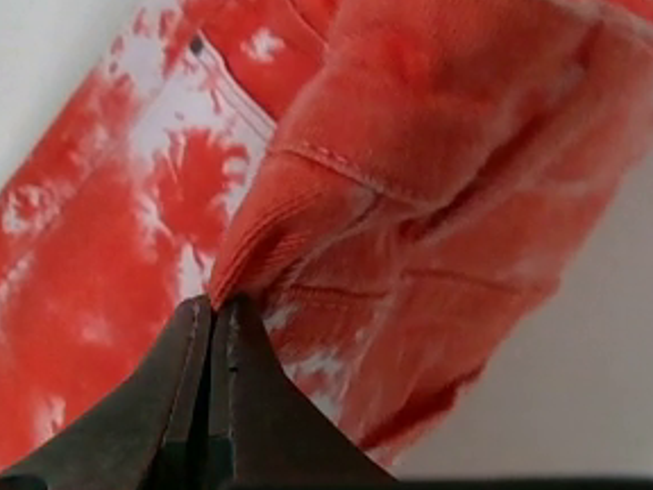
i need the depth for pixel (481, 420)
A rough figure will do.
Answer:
Its depth is about 0.34m.
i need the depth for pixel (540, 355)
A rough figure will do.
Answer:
Its depth is about 0.33m.
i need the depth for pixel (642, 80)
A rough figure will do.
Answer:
Its depth is about 0.22m.
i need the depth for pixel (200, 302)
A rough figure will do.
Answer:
Its depth is about 0.14m.
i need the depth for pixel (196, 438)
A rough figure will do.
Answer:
Its depth is about 0.09m.
